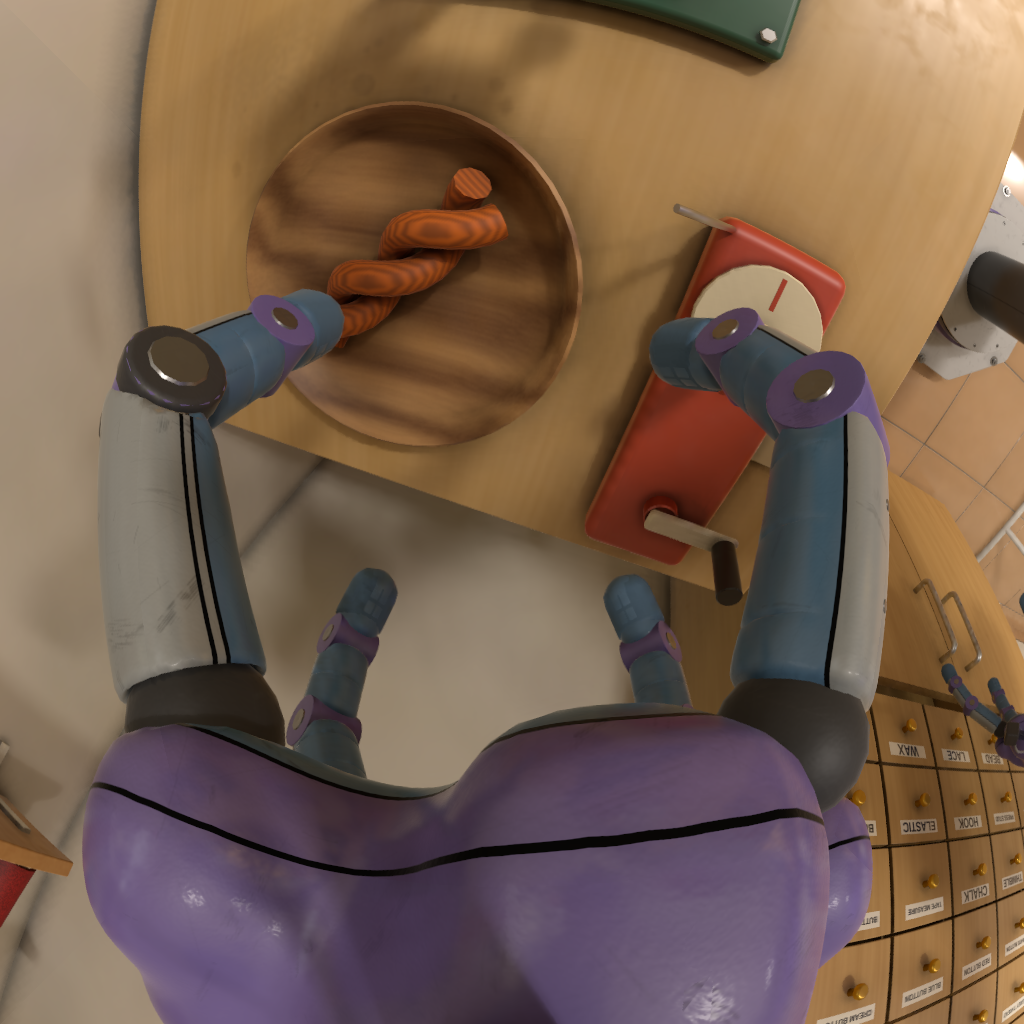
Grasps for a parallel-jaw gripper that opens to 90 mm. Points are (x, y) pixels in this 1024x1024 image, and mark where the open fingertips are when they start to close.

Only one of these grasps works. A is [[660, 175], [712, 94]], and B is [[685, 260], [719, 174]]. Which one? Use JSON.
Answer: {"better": "B", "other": "misses"}

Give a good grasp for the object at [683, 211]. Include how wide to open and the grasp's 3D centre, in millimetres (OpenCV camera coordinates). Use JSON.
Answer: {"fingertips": [[691, 243], [714, 193]], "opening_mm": 26, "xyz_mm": [84, -128, 170]}

